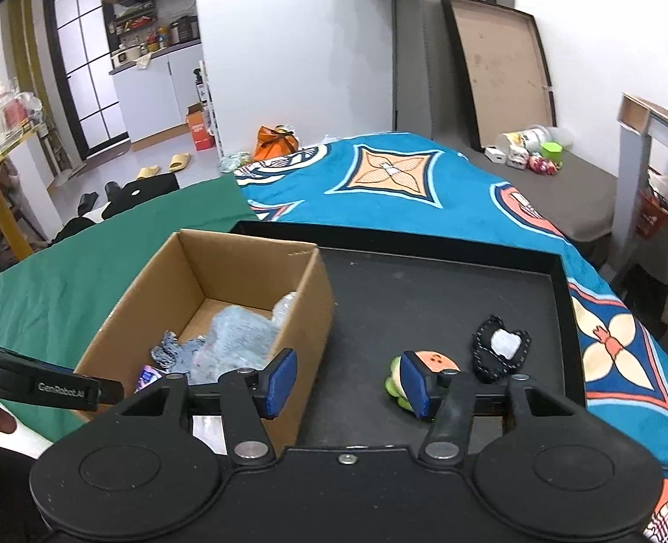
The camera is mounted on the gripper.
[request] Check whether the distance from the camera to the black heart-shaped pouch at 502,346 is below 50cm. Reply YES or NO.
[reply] YES.
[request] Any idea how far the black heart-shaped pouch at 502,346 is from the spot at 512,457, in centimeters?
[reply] ~22.2cm.
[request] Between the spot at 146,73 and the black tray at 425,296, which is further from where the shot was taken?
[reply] The spot at 146,73.
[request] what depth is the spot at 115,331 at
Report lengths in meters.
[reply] ~0.206m.
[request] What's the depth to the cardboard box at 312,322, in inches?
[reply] ~9.0in.
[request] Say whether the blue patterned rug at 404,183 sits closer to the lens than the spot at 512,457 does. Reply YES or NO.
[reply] NO.
